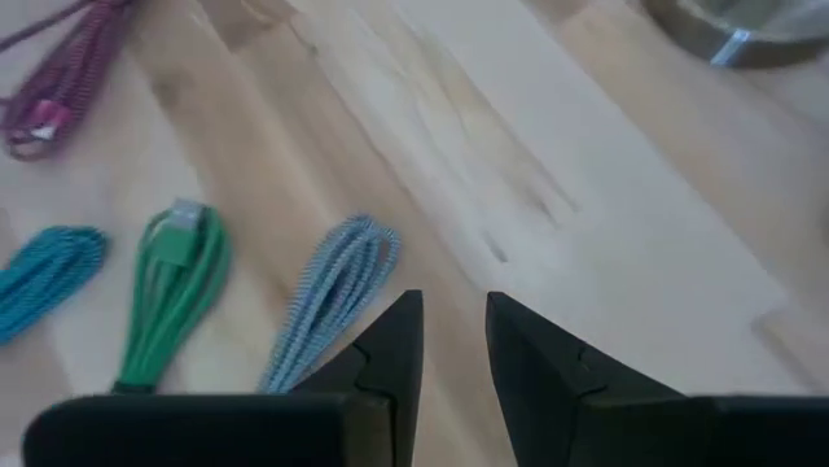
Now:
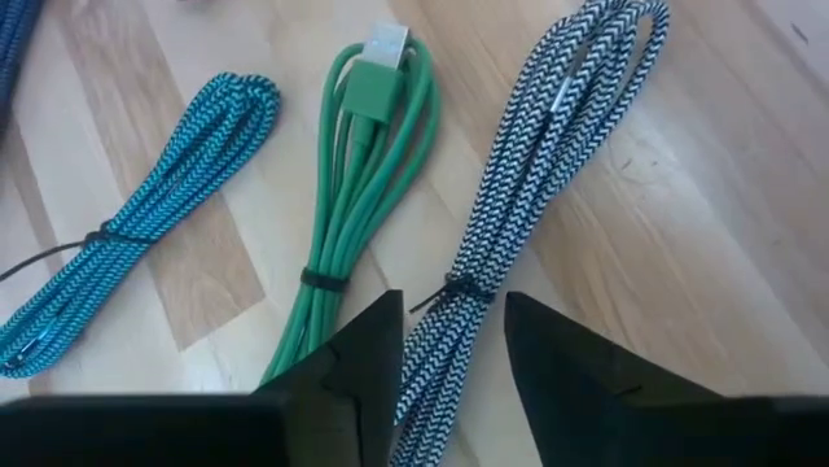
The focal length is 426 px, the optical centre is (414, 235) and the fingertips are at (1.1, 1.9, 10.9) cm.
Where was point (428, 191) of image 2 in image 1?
[219, 316]
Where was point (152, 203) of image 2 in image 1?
out of view
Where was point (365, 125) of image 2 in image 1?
[171, 269]
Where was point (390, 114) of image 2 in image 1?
[190, 261]
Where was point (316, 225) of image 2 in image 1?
[127, 345]
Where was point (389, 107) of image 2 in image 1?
[188, 256]
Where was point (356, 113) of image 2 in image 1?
[164, 261]
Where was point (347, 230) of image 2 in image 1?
[154, 348]
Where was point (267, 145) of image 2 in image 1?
[93, 280]
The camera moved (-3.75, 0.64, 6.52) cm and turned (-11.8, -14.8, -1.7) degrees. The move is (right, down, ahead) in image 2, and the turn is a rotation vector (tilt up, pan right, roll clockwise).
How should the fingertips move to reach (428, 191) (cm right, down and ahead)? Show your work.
Same point in image 1: (219, 316)
Lens distortion: small
Corrected for the turn = (219, 316) rotated by (11.8, 14.8, 1.7) degrees = (342, 220)
Shift in x = 342 - 428 = -86 px
Pixels from centre = 342 - 414 = -72 px
Depth = (focal length * move right - pixels from centre * move ahead) / shift = (426 * (-3.75) - (-72) * 6.52) / (-86) = (-1597.5 - (-469.44)) / (-86) = -1128.06 / (-86) = 13.1 cm
Right of the camera = (x - centre x) * depth / focal length = (428 - 414) * 13.1 / 426 = 0.4 cm
Down from the camera = (y - centre y) * depth / focal length = (191 - 235) * 13.1 / 426 = -1.4 cm
From the fingertips = (right, down, depth) - fingertips = (0.4, -1.4, 13.1) - (1.1, 1.9, 10.9) = (-0.7, -3.3, 2.2) cm
Is that point where the fingertips would close? no
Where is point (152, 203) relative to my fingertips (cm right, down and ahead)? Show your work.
Same point in image 1: out of view, so can't triangulate
Estimated depth ≈ 15.1 cm
Right of the camera = (x - centre x) * depth / focal length = (152 - 414) * 15.1 / 426 = -9.3 cm
Down from the camera = (y - centre y) * depth / focal length = (203 - 235) * 15.1 / 426 = -1.1 cm
From the fingertips = (right, down, depth) - fingertips = (-9.3, -1.1, 15.1) - (1.1, 1.9, 10.9) = (-10.4, -3.0, 4.2) cm
Is that point where the fingertips would close? no
